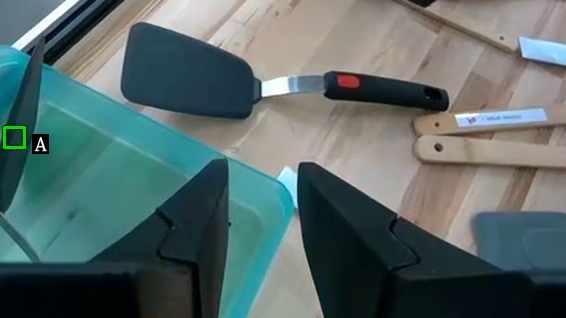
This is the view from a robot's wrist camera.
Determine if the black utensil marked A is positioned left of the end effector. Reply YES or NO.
YES
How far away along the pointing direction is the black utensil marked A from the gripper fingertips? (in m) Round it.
0.13 m
